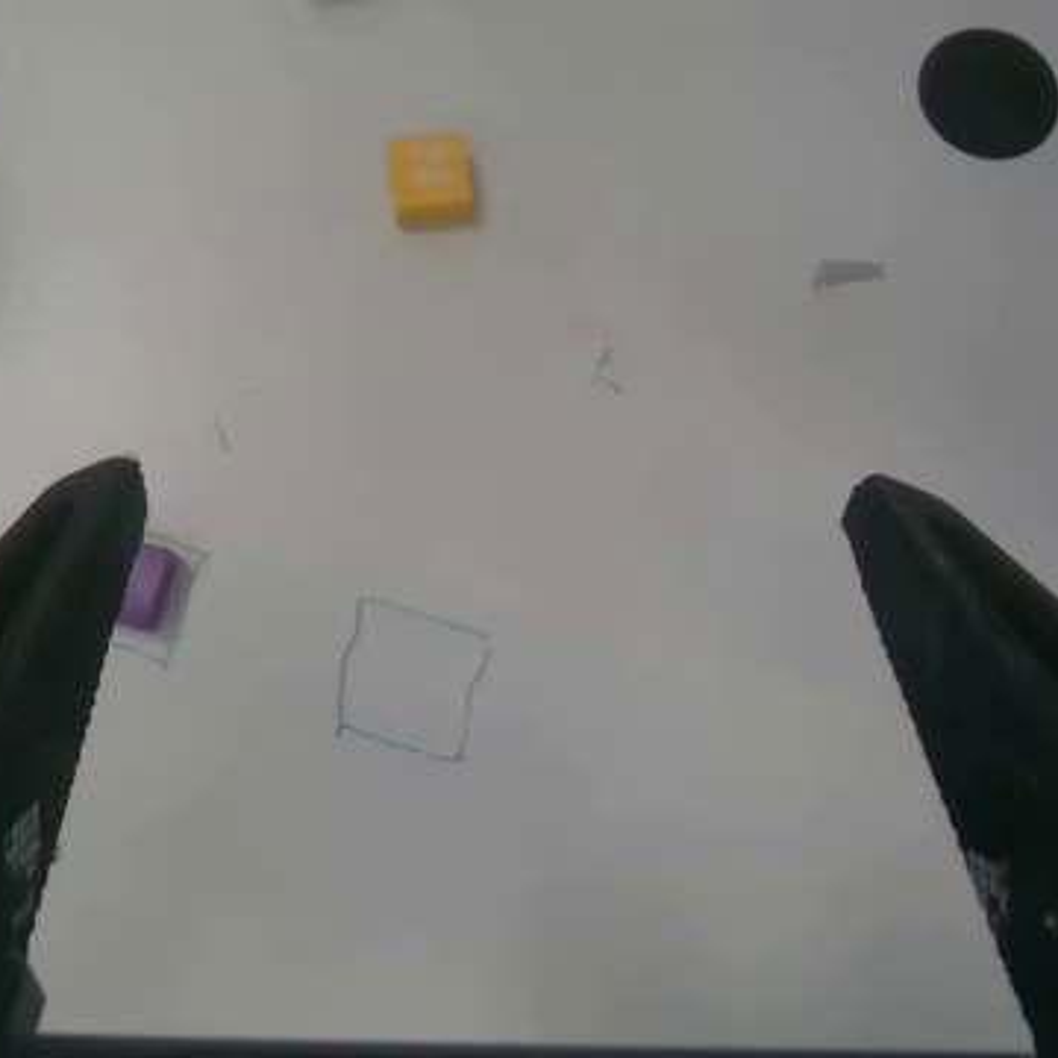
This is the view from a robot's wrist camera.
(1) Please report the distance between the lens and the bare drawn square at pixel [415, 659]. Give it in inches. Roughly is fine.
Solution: 14 inches
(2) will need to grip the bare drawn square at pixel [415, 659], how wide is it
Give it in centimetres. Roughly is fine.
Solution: 5 centimetres
